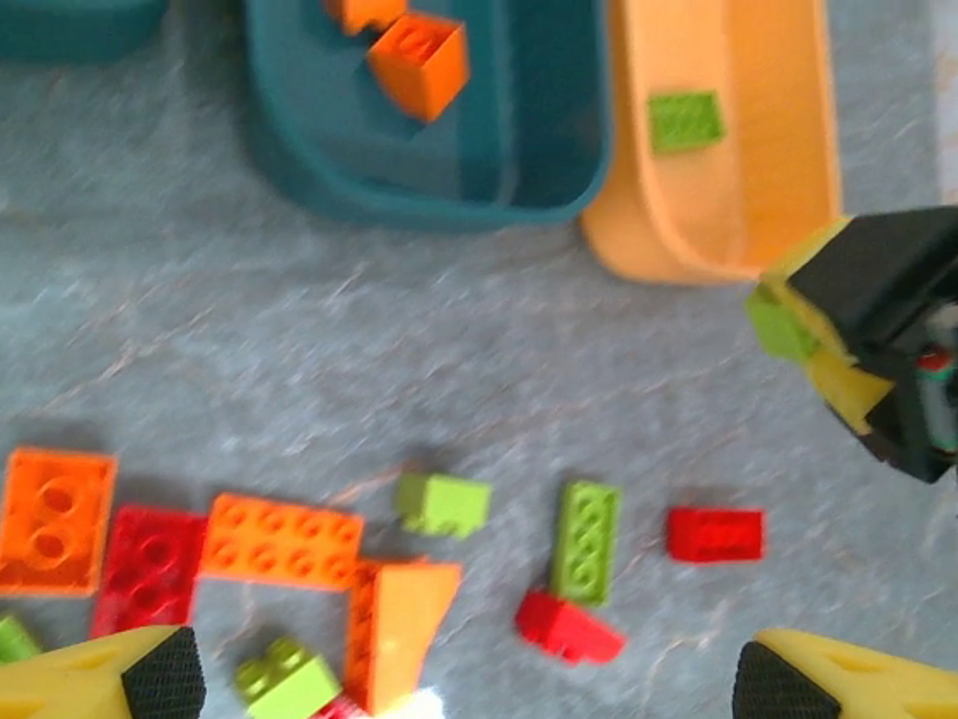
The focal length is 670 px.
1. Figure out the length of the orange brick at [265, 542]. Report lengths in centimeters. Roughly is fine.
About 6cm
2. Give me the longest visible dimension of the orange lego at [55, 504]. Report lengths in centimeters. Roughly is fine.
About 5cm
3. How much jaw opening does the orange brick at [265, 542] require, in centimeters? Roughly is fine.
About 3cm
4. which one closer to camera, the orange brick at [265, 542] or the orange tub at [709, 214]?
The orange brick
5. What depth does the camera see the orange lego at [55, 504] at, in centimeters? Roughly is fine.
About 23cm
